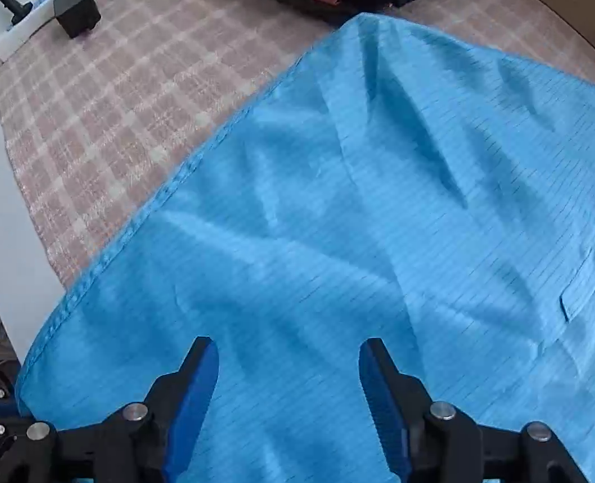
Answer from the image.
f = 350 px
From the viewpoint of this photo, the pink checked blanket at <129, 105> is two hundred forty-five millimetres away.
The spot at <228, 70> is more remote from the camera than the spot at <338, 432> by eighty-two millimetres.
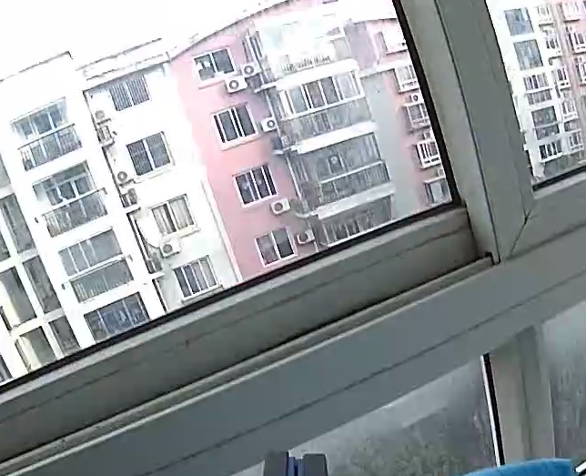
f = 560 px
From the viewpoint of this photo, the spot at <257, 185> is four hundred ninety-three millimetres away.
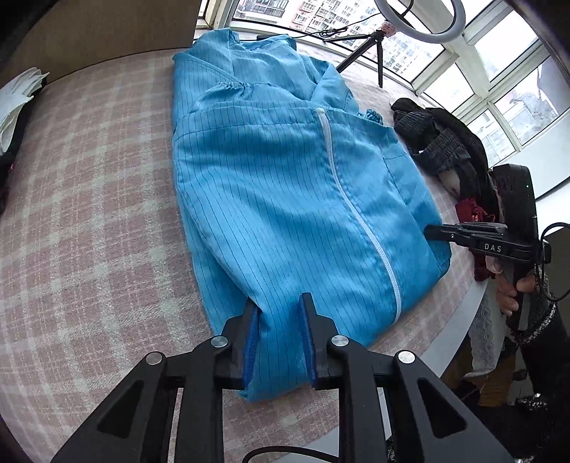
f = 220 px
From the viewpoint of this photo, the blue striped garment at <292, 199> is one hundred fifty-two millimetres away.
